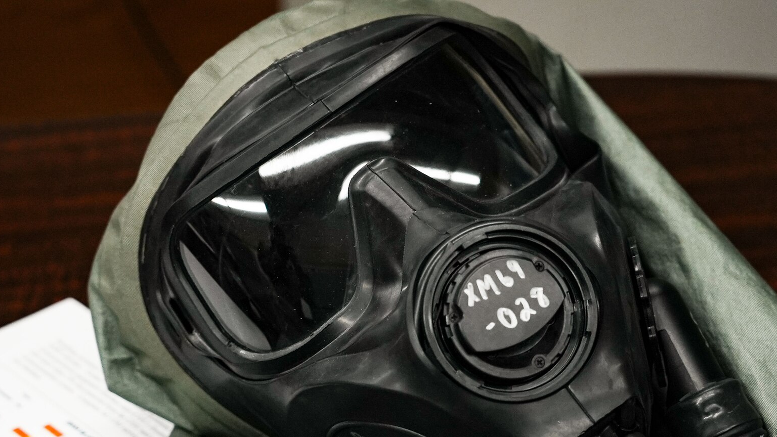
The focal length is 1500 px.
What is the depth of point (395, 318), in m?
0.56
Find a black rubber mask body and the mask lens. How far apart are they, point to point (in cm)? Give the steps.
Black rubber mask body: pixel (408, 276), depth ≈ 56.4 cm
Mask lens: pixel (306, 203), depth ≈ 58.7 cm
Offset across the image ≈ 5.0 cm
Depth offset = 58.7 - 56.4 = 2.3 cm
Total distance = √(offset across the image² + depth offset²) = √(5.0² + 2.3²) = 5.5 cm
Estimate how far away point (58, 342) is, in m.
0.76
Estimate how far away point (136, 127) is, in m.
0.86
